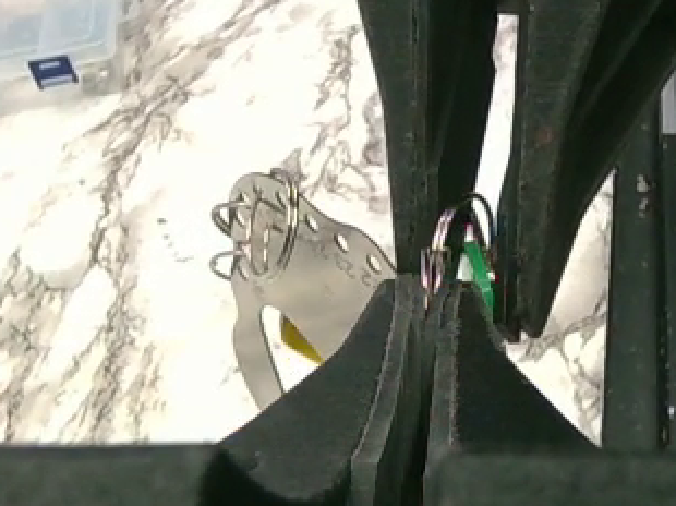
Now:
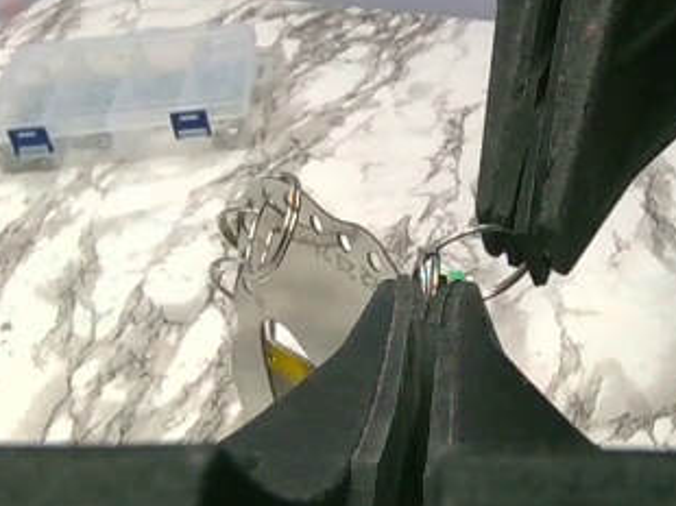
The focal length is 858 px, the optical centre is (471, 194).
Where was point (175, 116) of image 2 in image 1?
[34, 65]
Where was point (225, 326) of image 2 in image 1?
[113, 287]
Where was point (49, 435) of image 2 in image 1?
out of view
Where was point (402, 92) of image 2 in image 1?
[284, 16]
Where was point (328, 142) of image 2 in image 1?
[208, 77]
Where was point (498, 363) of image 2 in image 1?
on the gripper
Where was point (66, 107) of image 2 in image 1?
out of view
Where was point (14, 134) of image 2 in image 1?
out of view
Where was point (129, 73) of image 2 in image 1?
out of view
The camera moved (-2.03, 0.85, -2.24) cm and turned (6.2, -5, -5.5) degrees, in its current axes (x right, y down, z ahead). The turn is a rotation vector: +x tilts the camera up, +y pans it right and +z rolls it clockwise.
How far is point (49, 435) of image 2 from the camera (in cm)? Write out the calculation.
In image 1: out of view, so can't triangulate
Depth by eye ~ 46.3 cm
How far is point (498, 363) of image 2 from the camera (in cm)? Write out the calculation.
In image 1: it moves with the camera, so can't triangulate
Depth by eye ~ 10.4 cm
